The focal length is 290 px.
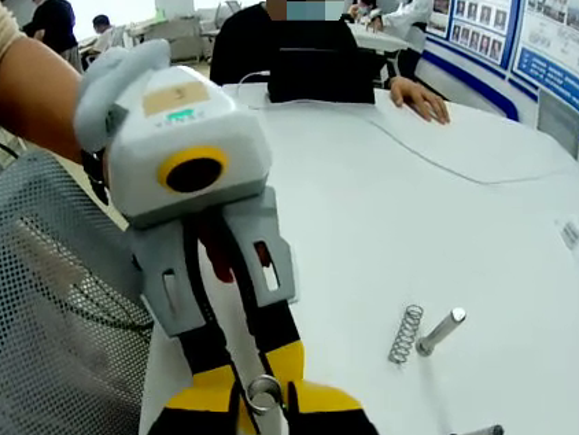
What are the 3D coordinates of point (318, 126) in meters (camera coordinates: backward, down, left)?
(-0.478, -0.155, -0.052)

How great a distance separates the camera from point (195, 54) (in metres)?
3.685

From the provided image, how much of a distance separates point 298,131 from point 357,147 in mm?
100

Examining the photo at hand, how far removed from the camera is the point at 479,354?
0.198m

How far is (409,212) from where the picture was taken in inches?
12.92

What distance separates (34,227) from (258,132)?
17.3 cm

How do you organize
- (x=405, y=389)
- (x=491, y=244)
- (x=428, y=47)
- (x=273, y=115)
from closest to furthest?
(x=405, y=389)
(x=491, y=244)
(x=273, y=115)
(x=428, y=47)

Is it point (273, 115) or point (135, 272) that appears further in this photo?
point (273, 115)

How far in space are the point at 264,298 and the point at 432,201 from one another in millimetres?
297

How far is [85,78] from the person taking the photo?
0.307 ft

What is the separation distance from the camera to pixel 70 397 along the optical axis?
138 mm

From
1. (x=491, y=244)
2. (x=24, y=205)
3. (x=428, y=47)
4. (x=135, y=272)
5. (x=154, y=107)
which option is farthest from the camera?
(x=428, y=47)

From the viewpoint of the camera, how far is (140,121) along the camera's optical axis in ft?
0.295

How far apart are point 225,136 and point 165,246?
0.071 meters

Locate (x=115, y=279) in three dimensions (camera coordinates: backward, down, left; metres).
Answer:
(-0.209, 0.050, 0.146)

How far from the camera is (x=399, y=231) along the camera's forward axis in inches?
11.96

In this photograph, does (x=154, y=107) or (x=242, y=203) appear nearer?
(x=154, y=107)

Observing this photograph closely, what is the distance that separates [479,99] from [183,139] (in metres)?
3.363

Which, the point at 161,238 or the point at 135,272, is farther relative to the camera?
the point at 135,272

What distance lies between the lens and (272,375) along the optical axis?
0.433 ft

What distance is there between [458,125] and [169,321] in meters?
0.687

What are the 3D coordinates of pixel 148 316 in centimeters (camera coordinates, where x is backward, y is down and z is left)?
(-23.5, 9.1, 13.0)

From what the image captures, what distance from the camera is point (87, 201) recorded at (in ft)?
0.605
